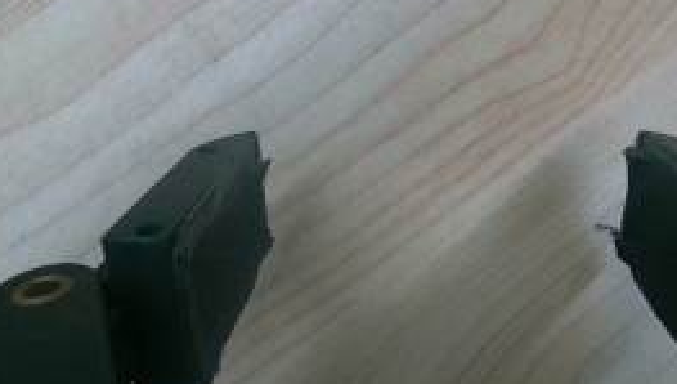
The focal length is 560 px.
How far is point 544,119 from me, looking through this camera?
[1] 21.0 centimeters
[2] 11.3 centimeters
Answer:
2
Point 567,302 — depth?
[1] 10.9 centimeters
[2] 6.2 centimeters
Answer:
1
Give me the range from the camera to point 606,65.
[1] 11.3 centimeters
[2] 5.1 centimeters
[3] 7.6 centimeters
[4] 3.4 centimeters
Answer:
1
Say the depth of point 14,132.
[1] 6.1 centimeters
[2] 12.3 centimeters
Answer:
2
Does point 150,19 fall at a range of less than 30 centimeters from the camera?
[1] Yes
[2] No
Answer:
1
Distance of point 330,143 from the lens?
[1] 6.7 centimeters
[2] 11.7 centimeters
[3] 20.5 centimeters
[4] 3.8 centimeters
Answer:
2
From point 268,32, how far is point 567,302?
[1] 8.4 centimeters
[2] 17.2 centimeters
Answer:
1
